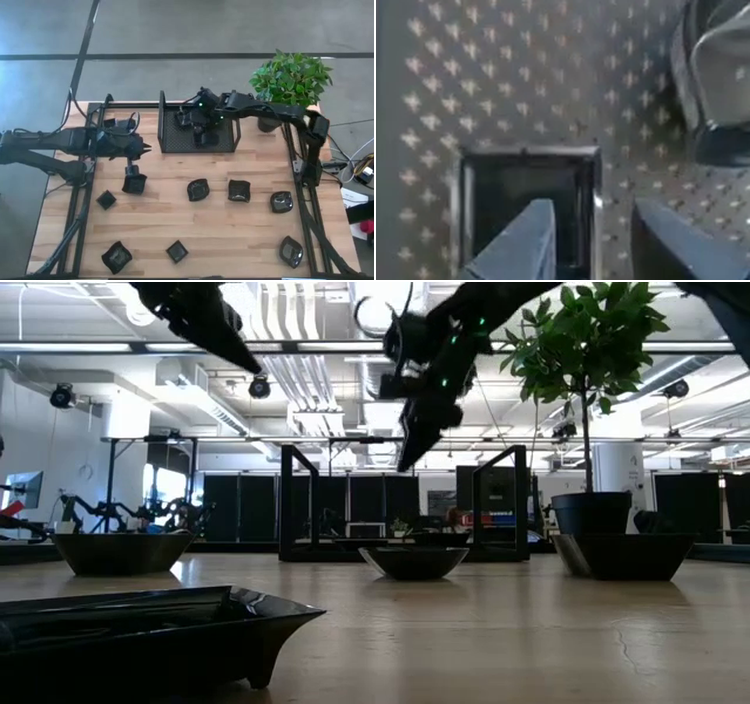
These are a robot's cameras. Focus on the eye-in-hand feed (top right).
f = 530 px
What is the distance between the camera and the spot at pixel (x=701, y=76)?
a: 9.5 inches
b: 19.6 inches
c: 2.2 inches
d: 4.6 inches
Answer:
a
depth of the spot at pixel (x=431, y=170) relative to the spot at pixel (x=547, y=225), how much more
a: 5.2 inches
b: 2.9 inches
Answer:
a
Length of the straight line joining the spot at pixel (x=512, y=164) and the spot at pixel (x=701, y=76)?
a: 21.8 inches
b: 12.0 inches
c: 3.7 inches
d: 6.7 inches
Answer:
c
